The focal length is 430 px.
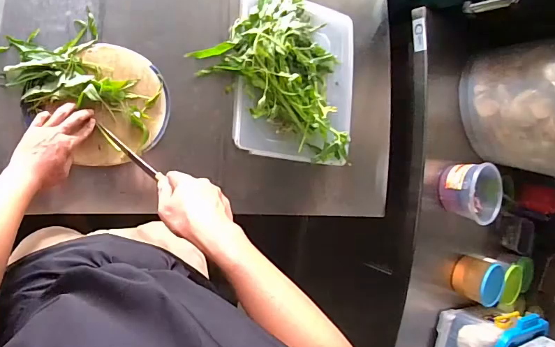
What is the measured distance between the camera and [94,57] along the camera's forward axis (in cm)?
68.8

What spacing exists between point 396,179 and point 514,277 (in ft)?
1.579

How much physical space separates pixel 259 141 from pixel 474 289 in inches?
27.89

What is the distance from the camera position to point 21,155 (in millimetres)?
571

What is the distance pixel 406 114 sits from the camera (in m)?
1.064

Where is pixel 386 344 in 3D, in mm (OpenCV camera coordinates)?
(318, 442, 1087)

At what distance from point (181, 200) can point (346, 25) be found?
0.623 metres

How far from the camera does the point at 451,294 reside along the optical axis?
1.157m

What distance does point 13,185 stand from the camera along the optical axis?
19.22 inches

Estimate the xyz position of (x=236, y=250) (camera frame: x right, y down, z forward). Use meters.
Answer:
(-0.051, 0.095, 0.529)

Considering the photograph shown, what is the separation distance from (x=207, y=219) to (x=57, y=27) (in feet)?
1.480

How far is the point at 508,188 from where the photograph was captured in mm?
1190

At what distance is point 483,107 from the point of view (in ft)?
3.384

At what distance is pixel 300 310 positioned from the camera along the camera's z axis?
0.497 metres

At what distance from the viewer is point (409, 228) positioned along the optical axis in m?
1.074

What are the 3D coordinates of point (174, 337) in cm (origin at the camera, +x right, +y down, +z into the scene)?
(-7.6, 12.6, 30.6)
